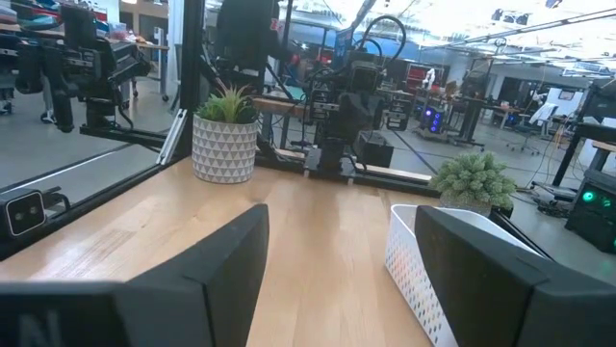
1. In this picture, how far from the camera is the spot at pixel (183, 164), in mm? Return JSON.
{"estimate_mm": 704}
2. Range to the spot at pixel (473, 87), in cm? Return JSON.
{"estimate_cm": 445.3}
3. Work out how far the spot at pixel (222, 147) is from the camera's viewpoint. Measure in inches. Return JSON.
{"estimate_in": 23.9}
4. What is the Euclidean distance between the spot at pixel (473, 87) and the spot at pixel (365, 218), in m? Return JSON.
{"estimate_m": 4.670}
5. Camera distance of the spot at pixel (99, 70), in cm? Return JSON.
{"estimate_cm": 70.3}
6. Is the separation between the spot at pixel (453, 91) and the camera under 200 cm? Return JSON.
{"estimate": false}
